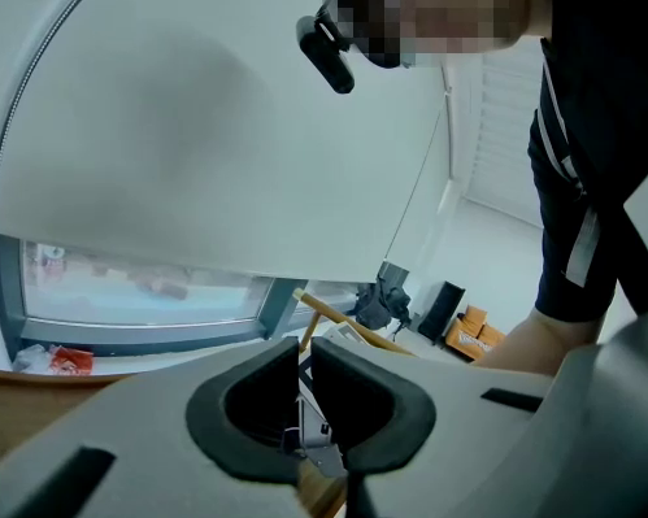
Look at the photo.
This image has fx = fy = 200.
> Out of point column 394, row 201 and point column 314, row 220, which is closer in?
Point column 314, row 220.
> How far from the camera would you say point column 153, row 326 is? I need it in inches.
Maybe 19 inches.
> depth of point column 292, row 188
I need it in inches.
20 inches or so.
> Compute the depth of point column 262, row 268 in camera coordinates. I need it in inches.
21 inches.
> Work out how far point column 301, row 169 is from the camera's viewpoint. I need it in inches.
Point column 301, row 169 sits about 20 inches away.
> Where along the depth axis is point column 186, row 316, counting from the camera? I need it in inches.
It's 25 inches away.
